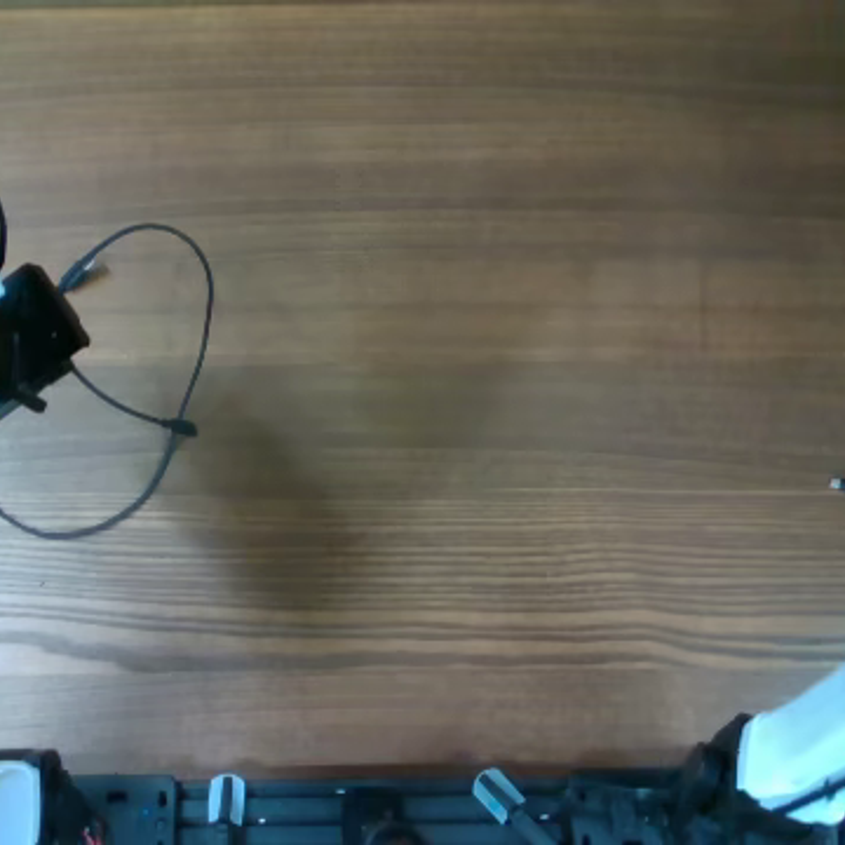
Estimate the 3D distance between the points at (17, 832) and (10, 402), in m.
0.27
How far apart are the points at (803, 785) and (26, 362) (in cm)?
53.2
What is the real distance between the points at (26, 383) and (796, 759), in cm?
51.8
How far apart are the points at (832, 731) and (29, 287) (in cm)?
54.0
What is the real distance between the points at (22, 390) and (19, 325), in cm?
4.8
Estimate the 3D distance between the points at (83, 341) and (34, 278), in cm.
5.2
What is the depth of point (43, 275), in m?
0.69
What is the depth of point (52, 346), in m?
0.69
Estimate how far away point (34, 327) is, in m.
0.69
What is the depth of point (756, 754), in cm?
66.2
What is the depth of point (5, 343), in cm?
64.5
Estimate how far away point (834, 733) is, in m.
0.58
